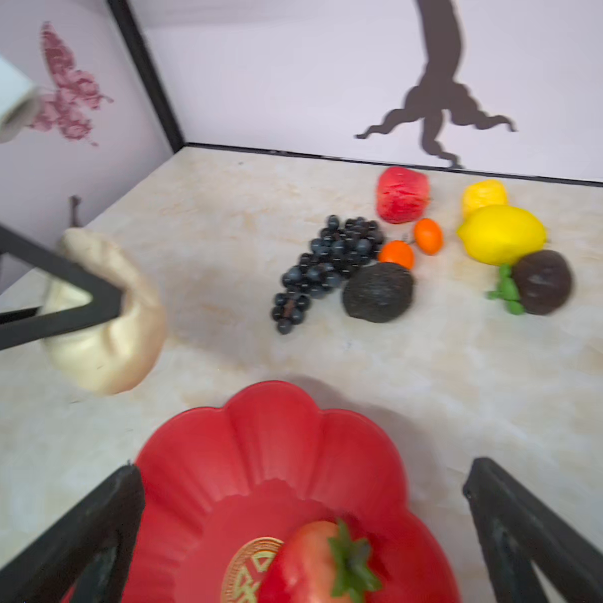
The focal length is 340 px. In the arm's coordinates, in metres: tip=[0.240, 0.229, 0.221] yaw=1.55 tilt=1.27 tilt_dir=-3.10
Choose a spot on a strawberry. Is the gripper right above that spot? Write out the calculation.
Strawberry: at (310, 563)
Spot straight below the gripper: (356, 581)
Gap right in the picture ≈ -0.027 m
Gap up in the picture ≈ 0.007 m
Picture right, in the arm's axes = (cos(yaw), sin(yaw)) = (cos(1.55), sin(1.55)) = (0.021, 1.000)
Picture up, in the arm's axes = (-sin(yaw), cos(yaw)) = (-1.000, 0.021)
Move = gap right · picture right + gap up · picture up = -0.027 · (0.021, 1.000) + 0.007 · (-1.000, 0.021) = (-0.008, -0.027) m
New position = tip + move = (0.240, 0.229) + (-0.008, -0.027) = (0.232, 0.202) m
Distance to move = √((-0.008)² + (-0.027)²) = 0.028 m
Lined up (within 0.02 m)? 0.028 ≥ 0.02, so no
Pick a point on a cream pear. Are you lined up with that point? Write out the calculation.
Cream pear: at (117, 355)
Spot straight below the gripper: (356, 581)
Gap right in the picture ≈ -0.112 m
Gap up in the picture ≈ 0.075 m
Picture right, in the arm's axes = (cos(yaw), sin(yaw)) = (cos(1.55), sin(1.55)) = (0.021, 1.000)
Picture up, in the arm's axes = (-sin(yaw), cos(yaw)) = (-1.000, 0.021)
Move = gap right · picture right + gap up · picture up = -0.112 · (0.021, 1.000) + 0.075 · (-1.000, 0.021) = (-0.077, -0.110) m
New position = tip + move = (0.240, 0.229) + (-0.077, -0.110) = (0.163, 0.119) m
Distance to move = √((-0.077)² + (-0.110)²) = 0.134 m
Lined up (within 0.02 m)? 0.134 ≥ 0.02, so no
